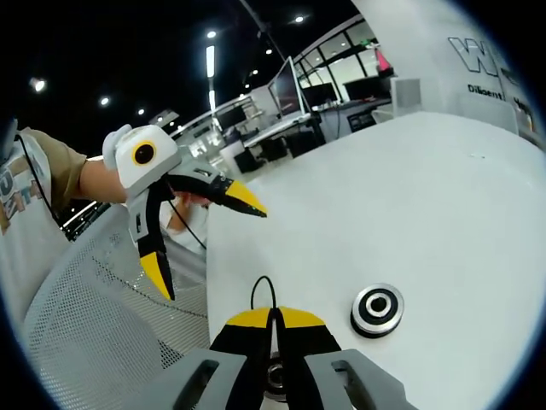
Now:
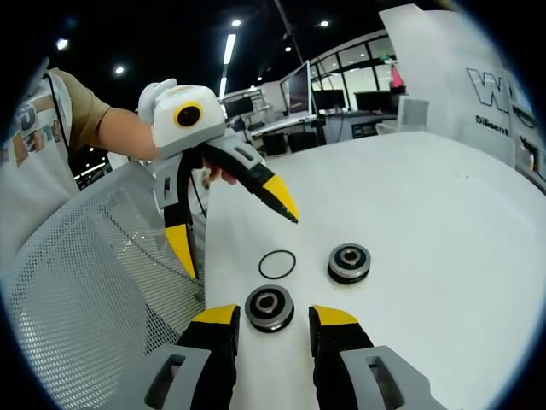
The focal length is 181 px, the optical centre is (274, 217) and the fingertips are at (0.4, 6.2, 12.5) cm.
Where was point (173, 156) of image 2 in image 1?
[141, 193]
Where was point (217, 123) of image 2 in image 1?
[172, 154]
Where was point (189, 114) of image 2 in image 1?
[144, 152]
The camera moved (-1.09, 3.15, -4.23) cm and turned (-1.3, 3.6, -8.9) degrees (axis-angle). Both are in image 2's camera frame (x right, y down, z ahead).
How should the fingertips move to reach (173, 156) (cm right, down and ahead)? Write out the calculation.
In image 1: (141, 193)
Lens distortion: too large to triangulate
Depth ≈ 16.4 cm
Right of the camera ≈ -10.9 cm
Down from the camera ≈ -6.6 cm
Offset = (right, down, depth) − fingertips = (-10.9, -6.6, 16.4) − (0.4, 6.2, 12.5) = (-11.3, -12.8, 3.9) cm
Between the fingers? no
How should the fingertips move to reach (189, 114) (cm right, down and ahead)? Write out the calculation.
In image 1: (144, 152)
Lens distortion: too large to triangulate
Depth ≈ 13.1 cm
Right of the camera ≈ -7.7 cm
Down from the camera ≈ -9.4 cm
Offset = (right, down, depth) − fingertips = (-7.7, -9.4, 13.1) − (0.4, 6.2, 12.5) = (-8.1, -15.6, 0.6) cm
Between the fingers? no
